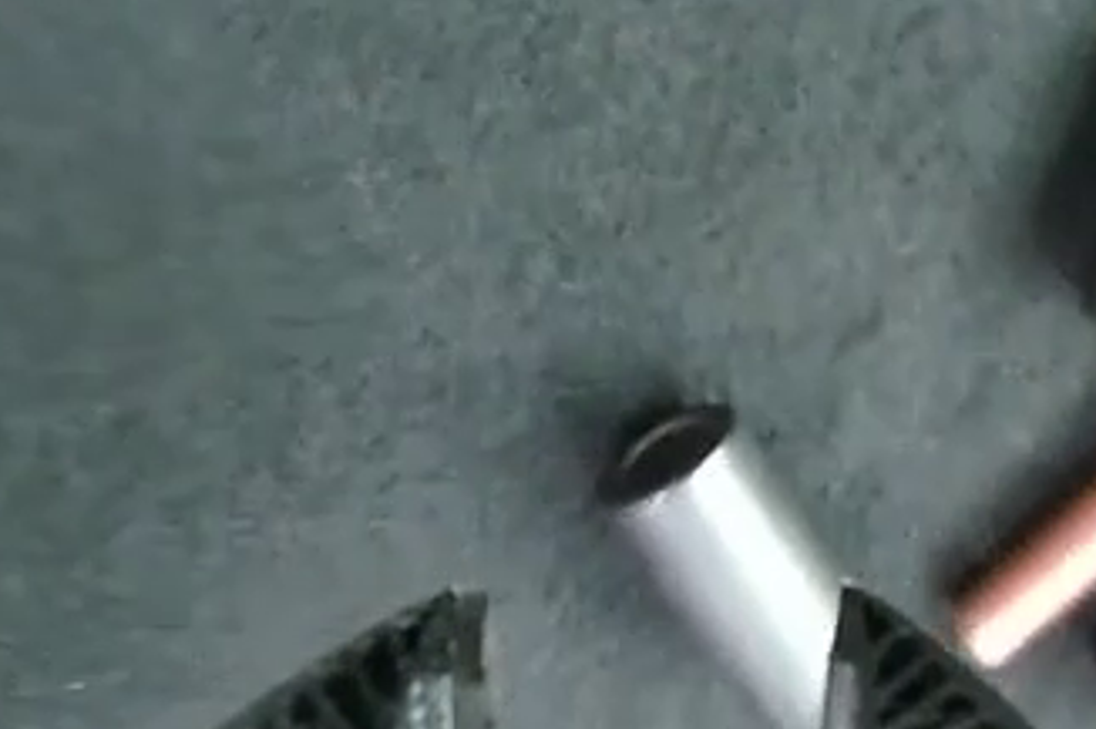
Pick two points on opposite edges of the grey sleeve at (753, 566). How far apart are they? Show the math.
Real size ≈ 1.7 cm
Endpoints: (680, 616), (809, 530)
Apparent size = sqrt((809 - 680)^2 + (616 - 530)^2) = 155 px
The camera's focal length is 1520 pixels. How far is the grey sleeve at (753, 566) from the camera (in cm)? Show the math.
Depth = focal length * real size / apparent size = 1520 * 1.7 / 155 = 16.7 cm
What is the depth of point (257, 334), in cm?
16.4
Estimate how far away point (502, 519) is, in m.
0.18
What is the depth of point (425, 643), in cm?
12.2
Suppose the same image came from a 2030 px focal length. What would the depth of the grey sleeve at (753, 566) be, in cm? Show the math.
Depth = focal length * real size / apparent size = 2030 * 1.7 / 155 = 22.3 cm
